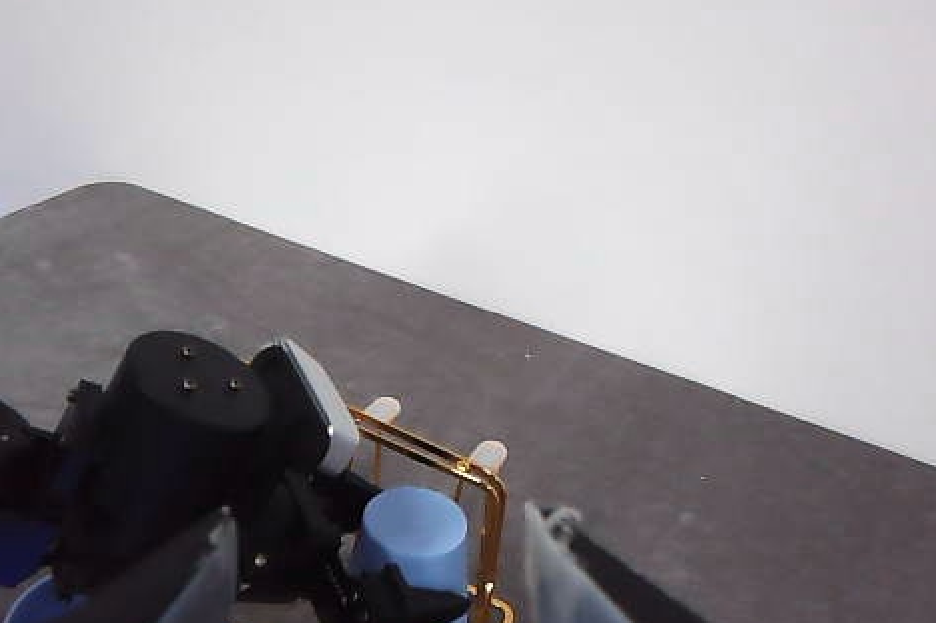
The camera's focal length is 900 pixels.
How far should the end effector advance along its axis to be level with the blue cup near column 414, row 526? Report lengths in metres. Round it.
Around 0.22 metres.
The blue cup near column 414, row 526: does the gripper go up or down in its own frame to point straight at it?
Down.
